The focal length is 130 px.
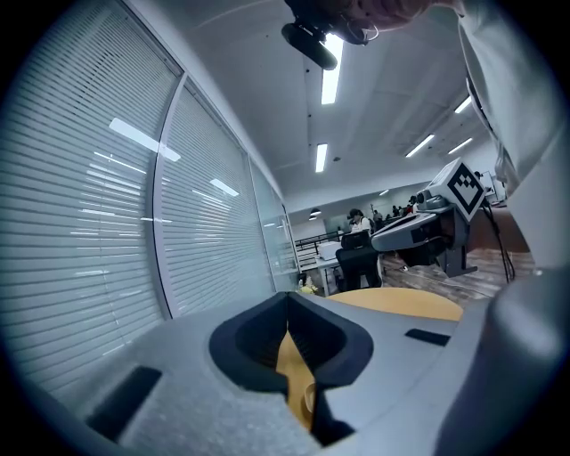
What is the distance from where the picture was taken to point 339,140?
3.397 metres

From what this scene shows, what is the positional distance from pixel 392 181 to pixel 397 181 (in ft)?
0.924

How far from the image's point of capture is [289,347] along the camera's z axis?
1.660 ft

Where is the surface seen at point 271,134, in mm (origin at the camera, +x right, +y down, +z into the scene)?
(-317, -2078, 2676)

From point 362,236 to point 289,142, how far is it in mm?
2907

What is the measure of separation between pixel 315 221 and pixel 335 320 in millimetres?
5101

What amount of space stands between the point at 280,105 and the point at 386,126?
3.231 meters

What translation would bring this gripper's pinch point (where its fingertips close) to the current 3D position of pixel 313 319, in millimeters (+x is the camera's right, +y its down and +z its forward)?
(10, 5, -36)

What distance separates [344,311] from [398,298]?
0.916 metres

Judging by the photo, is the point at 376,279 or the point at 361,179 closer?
the point at 376,279

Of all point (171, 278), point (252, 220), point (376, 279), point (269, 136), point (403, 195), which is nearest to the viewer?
point (171, 278)

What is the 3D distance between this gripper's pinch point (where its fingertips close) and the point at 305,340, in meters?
0.042

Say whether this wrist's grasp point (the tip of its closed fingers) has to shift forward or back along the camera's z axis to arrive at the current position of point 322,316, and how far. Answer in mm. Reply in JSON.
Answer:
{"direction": "back", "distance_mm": 41}

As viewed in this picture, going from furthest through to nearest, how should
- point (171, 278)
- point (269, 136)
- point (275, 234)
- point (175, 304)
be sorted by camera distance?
point (269, 136) > point (275, 234) > point (171, 278) > point (175, 304)

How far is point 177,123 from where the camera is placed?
1.524ft

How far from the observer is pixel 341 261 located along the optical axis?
58.02 inches

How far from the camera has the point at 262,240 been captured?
1.397 meters

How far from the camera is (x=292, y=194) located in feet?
14.734

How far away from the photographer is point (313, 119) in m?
2.580

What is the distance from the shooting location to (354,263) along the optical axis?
142.6 centimetres

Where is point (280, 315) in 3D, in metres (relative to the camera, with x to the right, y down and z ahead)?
(-0.004, 0.068, 0.092)

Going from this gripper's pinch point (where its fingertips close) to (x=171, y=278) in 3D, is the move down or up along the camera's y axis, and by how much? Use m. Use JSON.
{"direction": "down", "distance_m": 0.122}

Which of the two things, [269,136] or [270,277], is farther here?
[269,136]

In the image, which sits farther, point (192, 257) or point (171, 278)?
point (192, 257)

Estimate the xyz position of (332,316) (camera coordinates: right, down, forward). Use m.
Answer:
(0.027, 0.052, 0.067)

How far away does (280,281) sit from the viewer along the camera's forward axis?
5.476ft

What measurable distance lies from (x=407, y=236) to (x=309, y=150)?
14.157 feet
